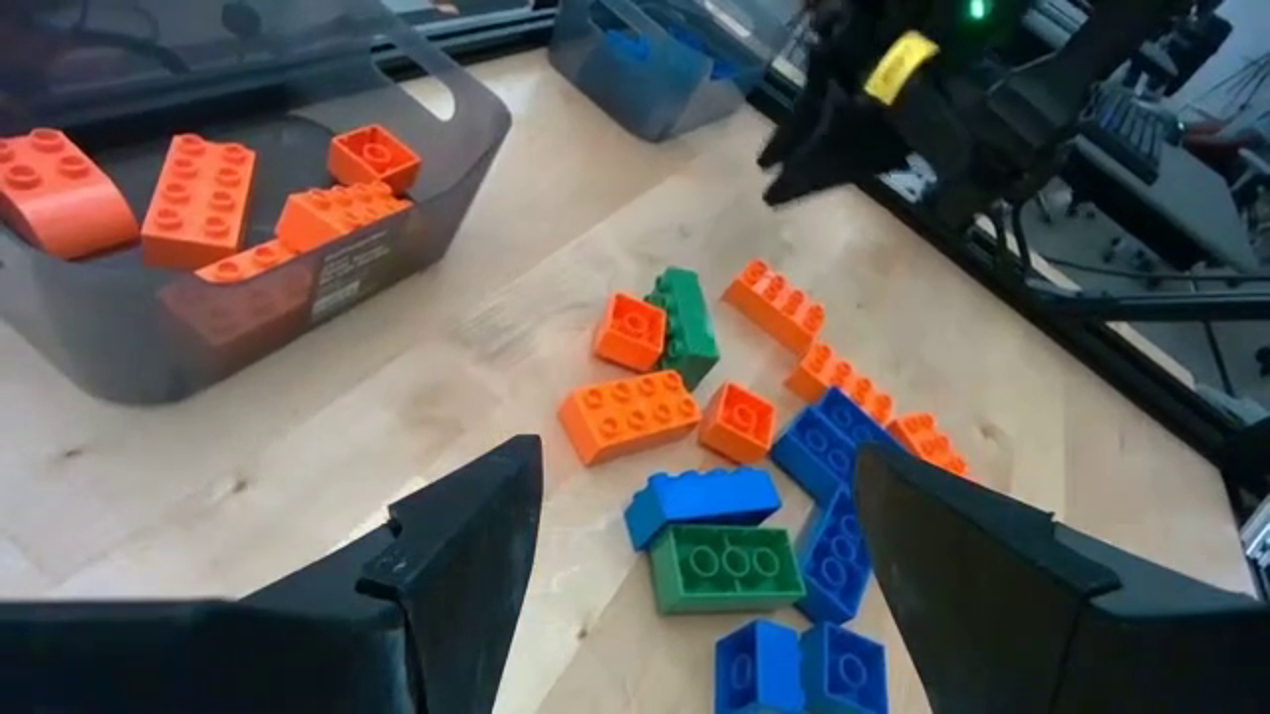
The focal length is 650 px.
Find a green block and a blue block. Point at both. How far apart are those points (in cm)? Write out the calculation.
Green block: at (725, 566), depth ~ 27.9 cm
Blue block: at (757, 653), depth ~ 25.0 cm
Gap in the image plane ~ 2.7 cm
Depth gap = 27.9 - 25.0 = 2.9 cm
Straight-line distance = sqrt(gap in the image plane**2 + depth gap**2) = sqrt(2.7**2 + 2.9**2) = 4.0 cm
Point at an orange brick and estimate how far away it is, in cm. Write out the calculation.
Location: (628, 415)
Edges: (565, 432), (689, 396)
Size in pixels = sqrt((689 - 565)**2 + (432 - 396)**2) = 129 px
Real size ~ 6.6 cm
Distance = focal length * real size / size in pixels = 650 * 6.6 / 129 = 33.3 cm
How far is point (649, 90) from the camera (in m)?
0.491
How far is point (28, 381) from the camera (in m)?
0.223
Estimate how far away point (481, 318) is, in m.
0.331
